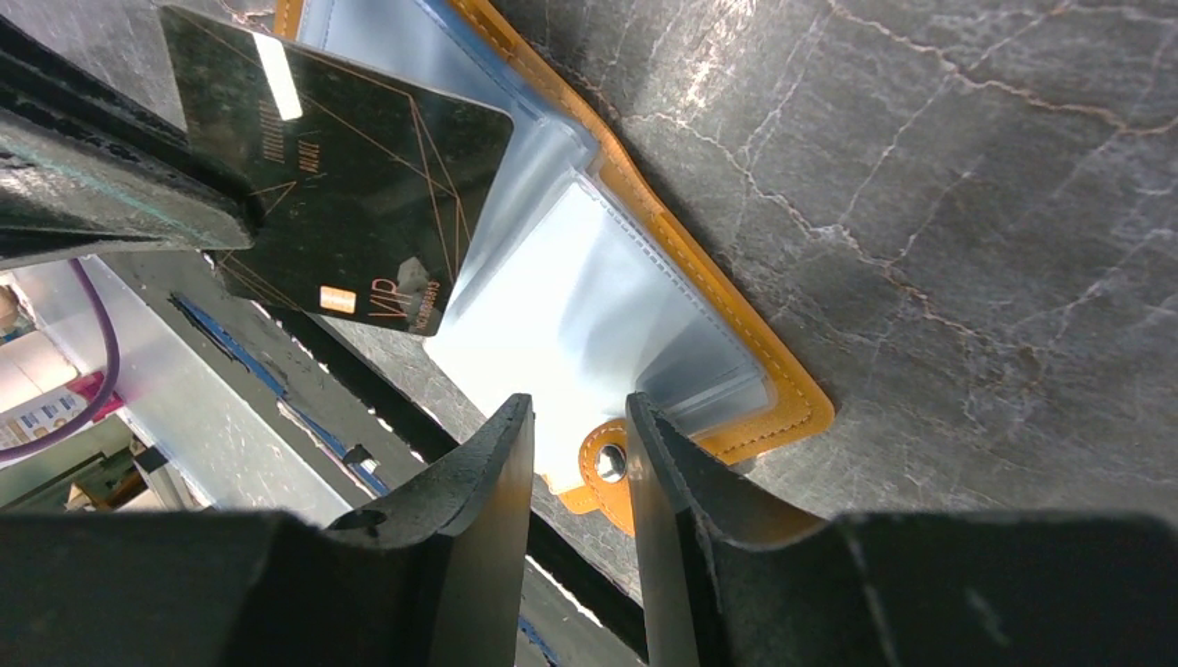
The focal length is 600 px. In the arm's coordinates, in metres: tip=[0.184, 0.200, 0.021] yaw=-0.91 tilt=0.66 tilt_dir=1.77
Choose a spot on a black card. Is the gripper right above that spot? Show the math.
Black card: pixel (366, 153)
Spot straight below the gripper: (597, 389)
Gap right in the image ≈ -0.036 m
Gap up in the image ≈ 0.062 m
Image right, in the arm's axes = (cos(yaw), sin(yaw)) = (cos(-0.91), sin(-0.91)) = (0.614, -0.790)
Image up, in the arm's axes = (-sin(yaw), cos(yaw)) = (0.790, 0.614)
Move = gap right × image right + gap up × image up = -0.036 × (0.614, -0.790) + 0.062 × (0.790, 0.614) = (0.027, 0.067) m
New position = tip + move = (0.184, 0.200) + (0.027, 0.067) = (0.211, 0.267) m
Length of the move = √(0.027² + 0.067²) = 0.072 m
Lined up (within 0.02 m)? 0.072 ≥ 0.02, so no
